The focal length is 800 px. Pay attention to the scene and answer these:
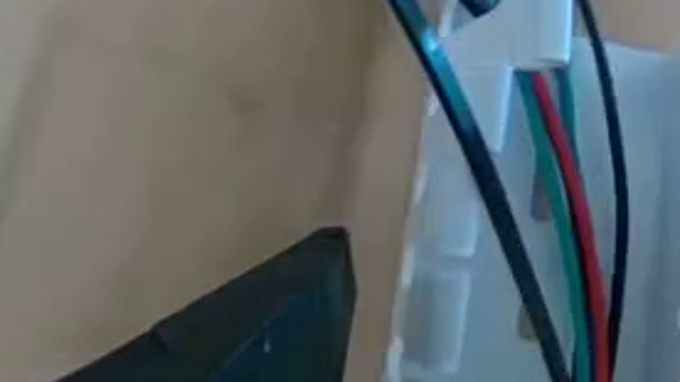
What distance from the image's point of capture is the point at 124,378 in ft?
0.232

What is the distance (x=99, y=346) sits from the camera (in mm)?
145

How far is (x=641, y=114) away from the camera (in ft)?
0.474

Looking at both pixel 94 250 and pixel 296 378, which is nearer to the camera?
pixel 296 378

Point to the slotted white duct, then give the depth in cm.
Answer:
(560, 296), 13.5 cm

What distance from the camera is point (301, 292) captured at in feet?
0.287

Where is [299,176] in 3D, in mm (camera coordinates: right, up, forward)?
(-6, 3, 148)

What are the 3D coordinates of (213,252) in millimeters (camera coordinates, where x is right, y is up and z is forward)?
(-21, -10, 147)

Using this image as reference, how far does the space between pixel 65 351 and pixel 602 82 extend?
10.4 centimetres

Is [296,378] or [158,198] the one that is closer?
[296,378]

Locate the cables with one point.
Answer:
[558,176]

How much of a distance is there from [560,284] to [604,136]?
0.098 feet

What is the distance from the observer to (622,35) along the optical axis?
153 millimetres

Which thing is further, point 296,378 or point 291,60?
point 291,60

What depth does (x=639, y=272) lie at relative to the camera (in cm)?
13.9

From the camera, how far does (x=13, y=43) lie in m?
0.149

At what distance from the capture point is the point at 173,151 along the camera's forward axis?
0.148m

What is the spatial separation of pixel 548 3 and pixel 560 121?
0.107ft

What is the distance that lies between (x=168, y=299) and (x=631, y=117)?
0.089 meters
